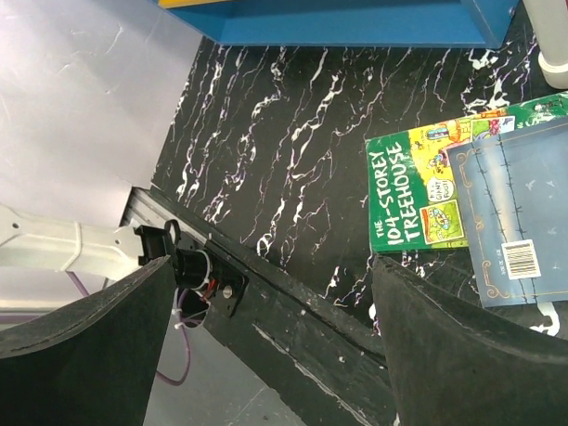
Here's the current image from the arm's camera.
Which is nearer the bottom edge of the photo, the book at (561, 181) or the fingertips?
the fingertips
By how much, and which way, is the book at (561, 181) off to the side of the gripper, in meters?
right by 0.240 m
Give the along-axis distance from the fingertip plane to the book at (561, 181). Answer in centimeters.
14.2 cm
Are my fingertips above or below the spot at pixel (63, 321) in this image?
above
